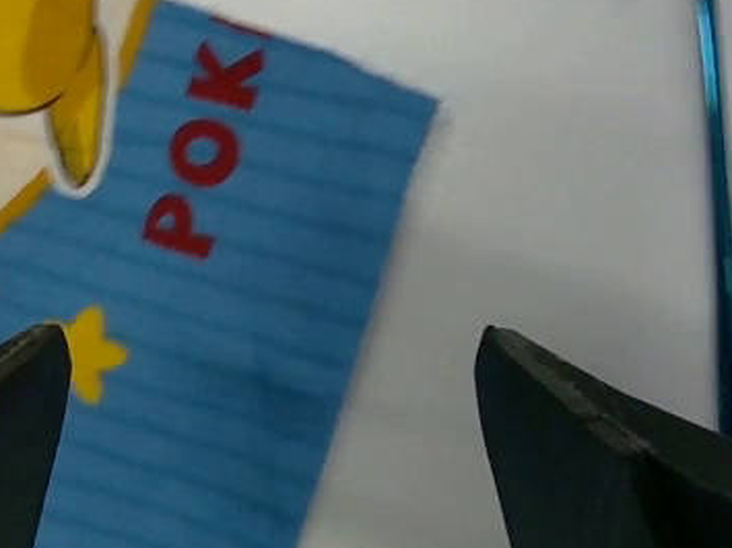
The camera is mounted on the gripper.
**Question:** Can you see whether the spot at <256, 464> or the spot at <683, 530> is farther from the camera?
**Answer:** Looks like the spot at <256, 464>.

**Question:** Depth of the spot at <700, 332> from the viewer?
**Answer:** Depth: 9.2 inches.

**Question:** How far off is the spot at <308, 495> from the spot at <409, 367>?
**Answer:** roughly 1.8 inches

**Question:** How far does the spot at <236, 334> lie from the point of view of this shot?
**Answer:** Roughly 9.0 inches.

